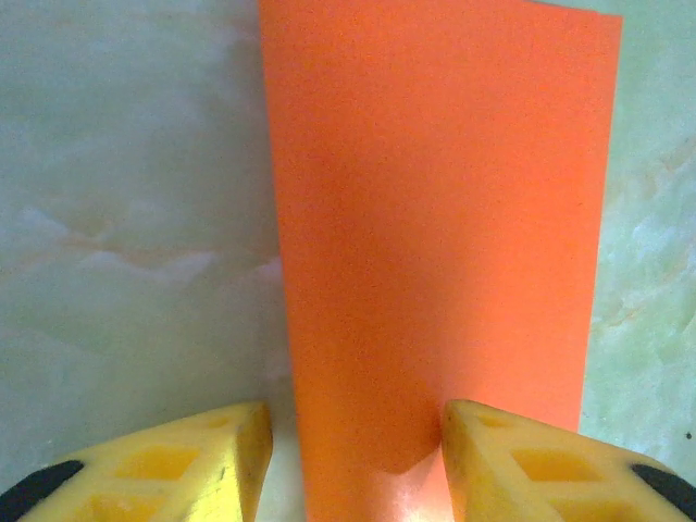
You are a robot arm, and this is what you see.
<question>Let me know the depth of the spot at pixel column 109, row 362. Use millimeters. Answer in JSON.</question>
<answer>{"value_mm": 79}</answer>
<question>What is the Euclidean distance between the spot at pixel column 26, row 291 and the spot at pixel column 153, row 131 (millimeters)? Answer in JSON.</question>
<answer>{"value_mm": 34}</answer>
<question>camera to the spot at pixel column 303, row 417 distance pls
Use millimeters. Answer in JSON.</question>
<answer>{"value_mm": 95}</answer>
